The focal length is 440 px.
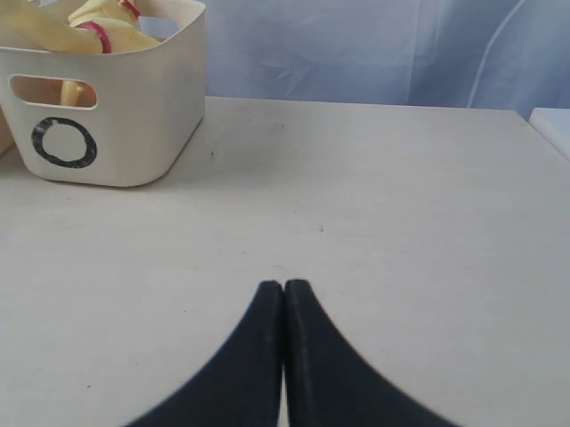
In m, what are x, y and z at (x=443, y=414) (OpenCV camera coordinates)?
(0.100, 0.138, 0.278)

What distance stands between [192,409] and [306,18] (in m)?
0.739

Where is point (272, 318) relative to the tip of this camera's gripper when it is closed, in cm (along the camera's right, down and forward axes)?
(-0.2, -0.6, -2.7)

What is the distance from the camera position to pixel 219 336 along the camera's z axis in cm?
31.7

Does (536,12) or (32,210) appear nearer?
(32,210)

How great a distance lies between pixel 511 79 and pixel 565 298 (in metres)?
0.504

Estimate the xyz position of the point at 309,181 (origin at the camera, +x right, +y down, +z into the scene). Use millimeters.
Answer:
(29, -14, 493)

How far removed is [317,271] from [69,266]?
0.207 meters

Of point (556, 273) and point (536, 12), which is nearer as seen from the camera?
point (556, 273)

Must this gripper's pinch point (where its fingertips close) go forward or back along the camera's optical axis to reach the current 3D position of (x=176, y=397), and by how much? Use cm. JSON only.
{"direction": "back", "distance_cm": 5.3}

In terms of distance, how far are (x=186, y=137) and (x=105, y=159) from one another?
126mm

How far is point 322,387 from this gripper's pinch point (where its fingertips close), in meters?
0.052

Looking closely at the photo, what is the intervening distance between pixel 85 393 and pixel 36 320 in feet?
0.256

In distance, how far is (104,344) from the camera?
308 mm

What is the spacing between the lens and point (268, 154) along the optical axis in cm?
54.2

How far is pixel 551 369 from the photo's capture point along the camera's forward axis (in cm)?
30.8

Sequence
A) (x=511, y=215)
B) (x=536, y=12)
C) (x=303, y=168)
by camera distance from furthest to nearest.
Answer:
1. (x=536, y=12)
2. (x=303, y=168)
3. (x=511, y=215)

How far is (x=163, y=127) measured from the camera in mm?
451

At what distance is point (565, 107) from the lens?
0.766 meters

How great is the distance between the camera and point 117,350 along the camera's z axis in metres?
0.304

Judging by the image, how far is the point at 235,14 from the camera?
0.736 meters

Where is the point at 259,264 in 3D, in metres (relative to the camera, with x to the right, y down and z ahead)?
(-0.021, 0.061, 0.380)

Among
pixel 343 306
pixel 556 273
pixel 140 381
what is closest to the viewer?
pixel 140 381

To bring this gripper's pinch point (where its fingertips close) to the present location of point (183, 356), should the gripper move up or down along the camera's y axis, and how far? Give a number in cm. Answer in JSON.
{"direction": "down", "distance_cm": 7.9}

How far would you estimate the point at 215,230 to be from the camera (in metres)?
0.415

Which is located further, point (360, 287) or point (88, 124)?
point (88, 124)

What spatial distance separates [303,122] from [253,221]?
0.785ft
